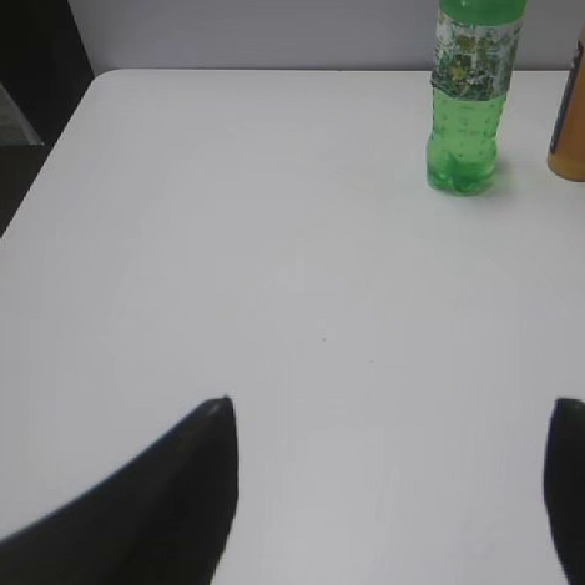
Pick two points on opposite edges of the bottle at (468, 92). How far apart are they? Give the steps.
True size ≈ 5.9 cm
Opposite edges: (431, 85), (505, 99)
Size in the image = √((505 − 431)² + (99 − 85)²) = 75 px
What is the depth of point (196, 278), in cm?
46.4
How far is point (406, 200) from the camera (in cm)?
52.8
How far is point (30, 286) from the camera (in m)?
0.458
